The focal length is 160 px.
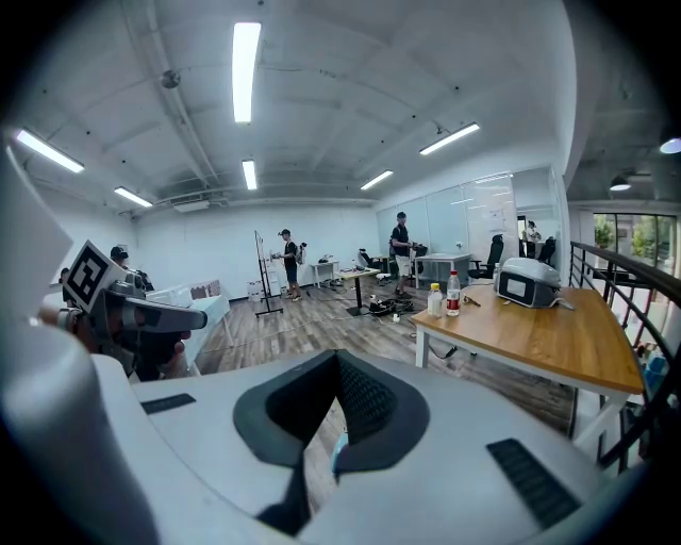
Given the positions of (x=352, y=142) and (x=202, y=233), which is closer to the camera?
(x=352, y=142)

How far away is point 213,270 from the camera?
4080 millimetres

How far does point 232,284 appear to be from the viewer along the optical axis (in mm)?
4327

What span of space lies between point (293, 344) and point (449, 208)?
4356 millimetres

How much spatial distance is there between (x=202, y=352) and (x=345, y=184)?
540.8 centimetres

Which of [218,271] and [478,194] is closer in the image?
[478,194]

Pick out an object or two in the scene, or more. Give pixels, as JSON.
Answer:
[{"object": "teal dustpan", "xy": [335, 453]}]

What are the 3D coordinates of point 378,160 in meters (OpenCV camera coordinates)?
(1.059, -3.019, 3.812)

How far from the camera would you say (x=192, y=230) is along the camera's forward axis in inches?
148.00

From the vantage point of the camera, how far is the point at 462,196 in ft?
9.749

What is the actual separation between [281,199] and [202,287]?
3146 millimetres

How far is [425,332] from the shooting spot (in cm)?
74.8

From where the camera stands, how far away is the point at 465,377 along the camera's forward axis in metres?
1.008

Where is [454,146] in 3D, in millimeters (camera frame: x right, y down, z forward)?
(2674, -2889, 2682)

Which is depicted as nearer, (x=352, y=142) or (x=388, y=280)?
(x=352, y=142)

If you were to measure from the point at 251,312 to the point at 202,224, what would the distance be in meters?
3.200

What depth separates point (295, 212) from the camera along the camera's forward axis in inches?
193.87

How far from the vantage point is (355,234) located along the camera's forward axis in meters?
5.738
